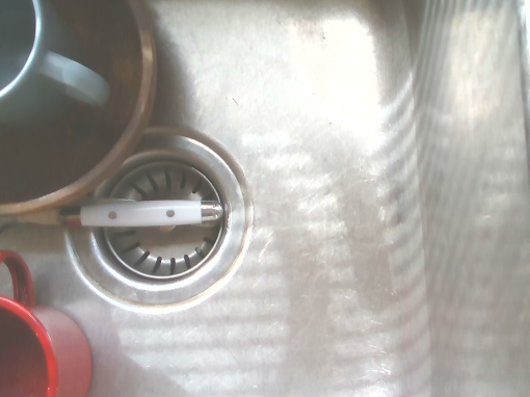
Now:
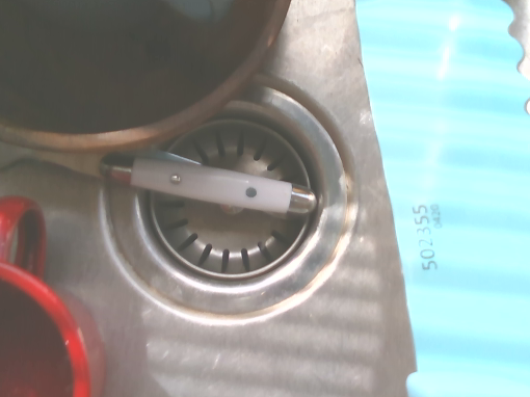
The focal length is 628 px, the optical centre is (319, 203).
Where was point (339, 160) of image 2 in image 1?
[233, 176]
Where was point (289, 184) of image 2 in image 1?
[199, 201]
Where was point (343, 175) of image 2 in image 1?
[238, 186]
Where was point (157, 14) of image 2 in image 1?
[74, 103]
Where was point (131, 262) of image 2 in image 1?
[97, 280]
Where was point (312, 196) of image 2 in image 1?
[218, 207]
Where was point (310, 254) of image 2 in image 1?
[224, 248]
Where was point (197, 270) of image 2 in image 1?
[146, 276]
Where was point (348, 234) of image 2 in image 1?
[250, 228]
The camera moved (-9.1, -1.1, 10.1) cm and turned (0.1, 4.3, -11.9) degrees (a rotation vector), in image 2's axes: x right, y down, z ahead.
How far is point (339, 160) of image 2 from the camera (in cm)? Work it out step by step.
Match in image 1: (233, 176)
Lens distortion: small
Corrected for the turn = (233, 176) rotated by (-0.1, -4.3, 11.9) degrees = (192, 154)
Disparity in x = 192 − 339 = -147 px
Pixels from centre = 192 − 319 = -127 px
Depth = (focal length × move right − pixels from centre × move ahead) / disparity = (628 × (-9.1) − (-127) × 10.1) / (-147) = (-5714.8 − (-1282.7)) / (-147) = -4432.1 / (-147) = 30.2 cm
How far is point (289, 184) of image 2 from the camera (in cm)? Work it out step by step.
Match in image 1: (199, 201)
Lens distortion: small
Corrected for the turn = (199, 201) rotated by (-0.1, -4.3, 11.9) degrees = (153, 172)
Disparity in x = 153 − 289 = -136 px
Pixels from centre = 153 − 319 = -166 px
Depth = (focal length × move right − pixels from centre × move ahead) / disparity = (628 × (-9.1) − (-166) × 10.1) / (-136) = (-5714.8 − (-1676.6)) / (-136) = -4038.2 / (-136) = 29.7 cm
